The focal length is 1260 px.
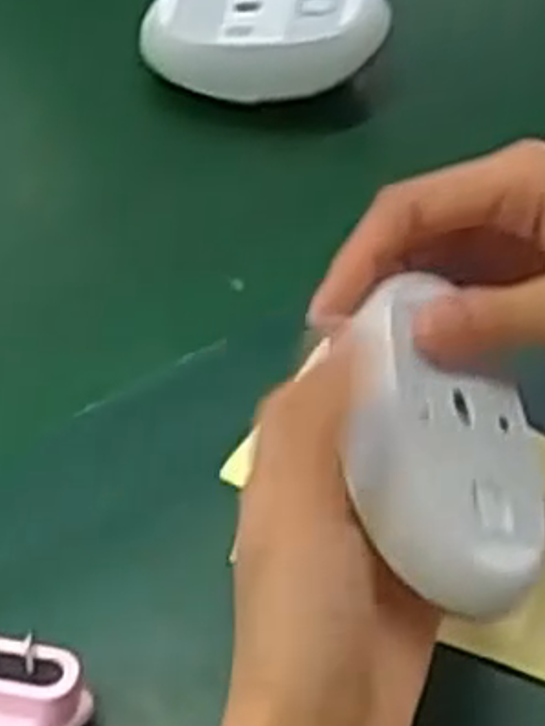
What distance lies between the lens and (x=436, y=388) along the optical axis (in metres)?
0.355

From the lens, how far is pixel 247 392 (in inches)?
18.06

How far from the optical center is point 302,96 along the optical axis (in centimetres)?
54.8

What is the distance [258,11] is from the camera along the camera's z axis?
555 mm

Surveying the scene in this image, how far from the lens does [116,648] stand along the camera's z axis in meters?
0.405

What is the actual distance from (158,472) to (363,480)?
130mm

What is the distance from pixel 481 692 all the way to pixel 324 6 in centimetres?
29.8

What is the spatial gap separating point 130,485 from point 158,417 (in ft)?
0.092

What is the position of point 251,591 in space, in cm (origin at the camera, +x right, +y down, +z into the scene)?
(-0.5, 5.9, 32.0)

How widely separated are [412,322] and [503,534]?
0.213 ft

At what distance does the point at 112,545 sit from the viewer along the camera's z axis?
0.440 m

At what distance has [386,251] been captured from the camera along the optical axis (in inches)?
14.40

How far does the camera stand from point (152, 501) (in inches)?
17.60

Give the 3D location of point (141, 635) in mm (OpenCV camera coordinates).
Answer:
(-43, 90, 411)

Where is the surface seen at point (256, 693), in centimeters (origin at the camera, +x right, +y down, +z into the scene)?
(-0.4, 8.2, 30.5)

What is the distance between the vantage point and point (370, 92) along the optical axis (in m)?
0.558

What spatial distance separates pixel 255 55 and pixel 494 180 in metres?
0.205

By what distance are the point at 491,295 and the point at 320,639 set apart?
0.374ft
